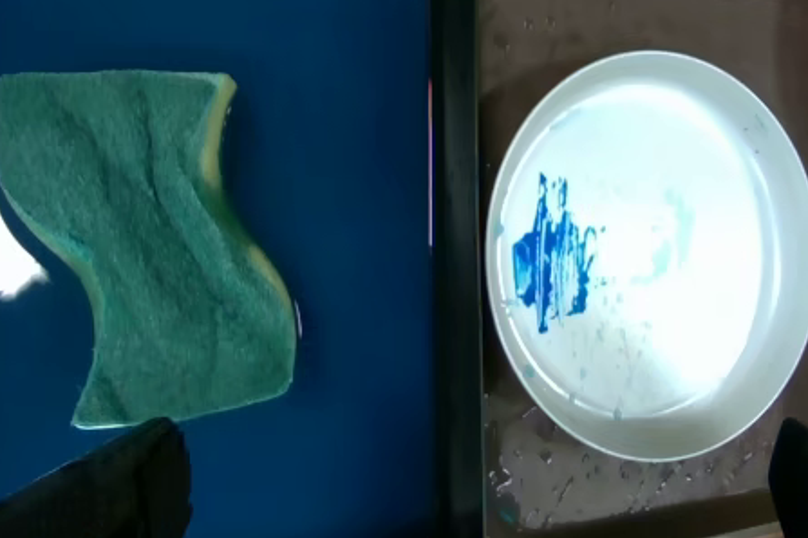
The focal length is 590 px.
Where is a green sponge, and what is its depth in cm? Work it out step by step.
Pixel: (103, 138)
Edges: (100, 73), (190, 416)
Apparent size = √((190 − 100)² + (416 − 73)²) = 355 px
Real size ≈ 11.1 cm
Distance = focal length × real size ÷ apparent size = 590 × 11.1 ÷ 355 = 18.4 cm
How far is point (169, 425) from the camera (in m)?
0.091
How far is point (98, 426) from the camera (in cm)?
18.5
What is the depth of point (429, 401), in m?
0.242
